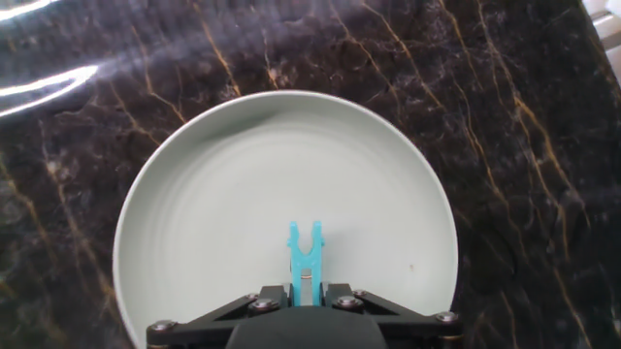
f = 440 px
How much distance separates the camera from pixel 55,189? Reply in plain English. Pixel 55,189 appears at a camera distance of 26.8 cm.
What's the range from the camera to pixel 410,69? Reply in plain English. The z-distance from the camera to pixel 410,69 is 29.1 cm.
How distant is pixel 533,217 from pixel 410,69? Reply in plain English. Pixel 533,217 lies at a distance from pixel 410,69 of about 13.1 cm.
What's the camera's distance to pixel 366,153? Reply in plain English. The estimated depth of pixel 366,153 from the camera is 27.7 cm.
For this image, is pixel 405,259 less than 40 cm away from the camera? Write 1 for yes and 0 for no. 1
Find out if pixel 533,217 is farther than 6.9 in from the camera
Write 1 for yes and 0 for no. 1
